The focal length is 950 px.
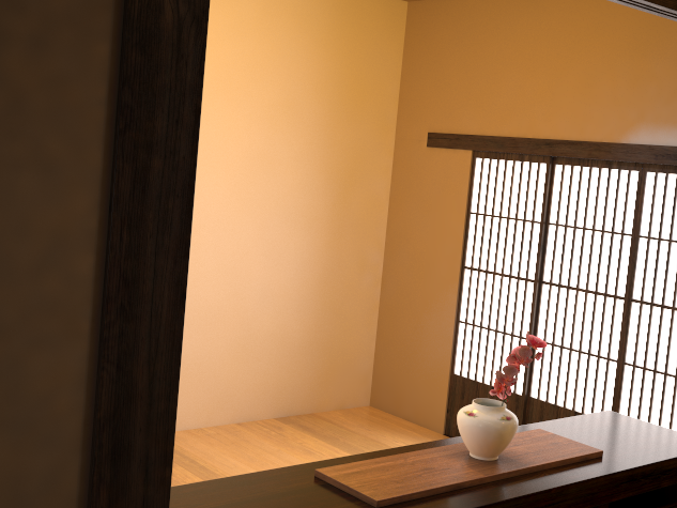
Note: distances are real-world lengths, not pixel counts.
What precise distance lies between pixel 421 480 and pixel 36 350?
1243mm

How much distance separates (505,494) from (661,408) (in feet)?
10.1

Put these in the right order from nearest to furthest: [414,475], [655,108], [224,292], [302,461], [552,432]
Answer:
[414,475]
[552,432]
[655,108]
[302,461]
[224,292]

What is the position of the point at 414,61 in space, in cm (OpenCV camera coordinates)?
(56, -142, 692)

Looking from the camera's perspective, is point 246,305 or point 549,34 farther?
point 246,305

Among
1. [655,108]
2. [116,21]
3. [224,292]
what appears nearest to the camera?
[116,21]

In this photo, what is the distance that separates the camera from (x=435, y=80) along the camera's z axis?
22.2 feet

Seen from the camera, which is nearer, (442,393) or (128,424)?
(128,424)

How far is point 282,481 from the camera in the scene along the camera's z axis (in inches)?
103

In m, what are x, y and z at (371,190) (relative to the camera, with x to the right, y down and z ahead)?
(0.25, -0.47, 7.01)

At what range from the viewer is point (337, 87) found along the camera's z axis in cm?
667

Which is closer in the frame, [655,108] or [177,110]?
[177,110]

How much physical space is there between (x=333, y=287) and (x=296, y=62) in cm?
163

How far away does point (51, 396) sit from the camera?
1.87 m

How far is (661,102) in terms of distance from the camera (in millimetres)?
5351

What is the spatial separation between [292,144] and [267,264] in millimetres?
838

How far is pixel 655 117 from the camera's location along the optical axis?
17.7 ft

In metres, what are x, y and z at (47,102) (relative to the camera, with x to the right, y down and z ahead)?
(-0.54, -0.28, 1.79)

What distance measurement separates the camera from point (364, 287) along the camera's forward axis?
710cm

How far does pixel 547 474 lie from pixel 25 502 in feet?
5.29

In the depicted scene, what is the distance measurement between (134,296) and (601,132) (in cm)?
431

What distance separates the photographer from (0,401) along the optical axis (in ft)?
5.94

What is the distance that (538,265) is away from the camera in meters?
6.05
